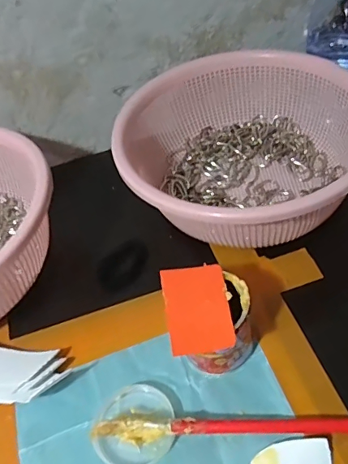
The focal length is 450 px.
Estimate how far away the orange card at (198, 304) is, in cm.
36.6
